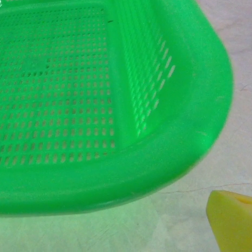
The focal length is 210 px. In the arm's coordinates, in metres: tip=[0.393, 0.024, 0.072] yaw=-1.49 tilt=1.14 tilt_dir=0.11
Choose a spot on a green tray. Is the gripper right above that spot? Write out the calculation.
Green tray: pixel (170, 155)
Going straight down, the gripper lands at: (100, 203)
Gap right in the image ≈ 0.024 m
Gap up in the image ≈ 0.002 m
Image right, in the arm's axes = (cos(yaw), sin(yaw)) = (cos(-1.49), sin(-1.49)) = (0.081, -0.997)
Image up, in the arm's axes = (-sin(yaw), cos(yaw)) = (0.997, 0.081)
Move = gap right × image right + gap up × image up = 0.024 × (0.081, -0.997) + 0.002 × (0.997, 0.081) = (0.004, -0.024) m
Goal = tip + move = (0.393, 0.024) + (0.004, -0.024) = (0.397, 0.000) m
Length of the move = √(0.004² + (-0.024)²) = 0.024 m
Lined up (within 0.02 m)? 0.024 ≥ 0.02, so no
